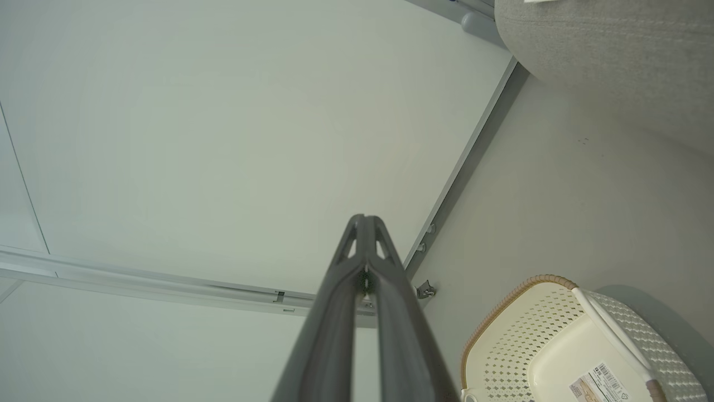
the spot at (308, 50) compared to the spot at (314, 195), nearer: the spot at (308, 50)
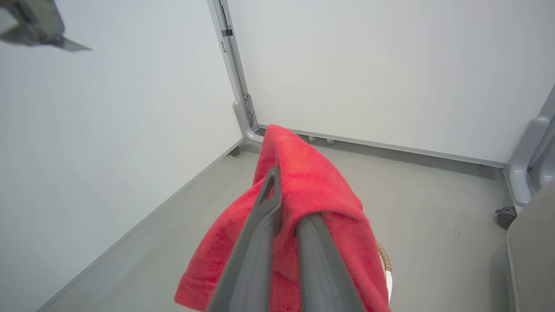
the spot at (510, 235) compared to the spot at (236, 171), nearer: the spot at (510, 235)
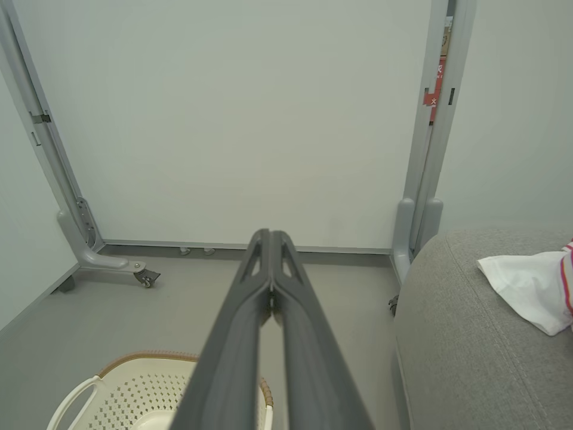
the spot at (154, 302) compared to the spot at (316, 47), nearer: the spot at (316, 47)
